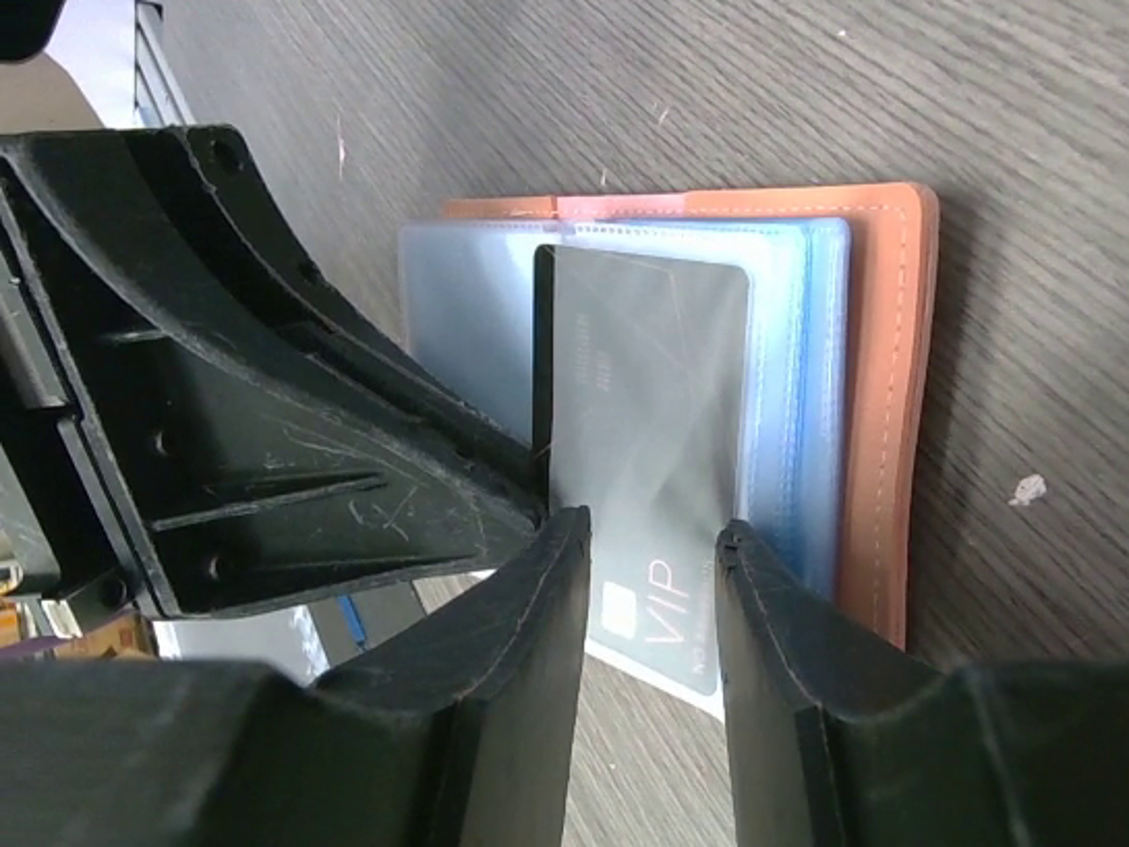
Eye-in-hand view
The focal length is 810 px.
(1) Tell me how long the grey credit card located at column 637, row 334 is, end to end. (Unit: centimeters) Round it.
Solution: Around 8 cm long.
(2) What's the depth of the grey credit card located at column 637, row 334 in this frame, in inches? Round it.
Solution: It's roughly 6 in from the lens.
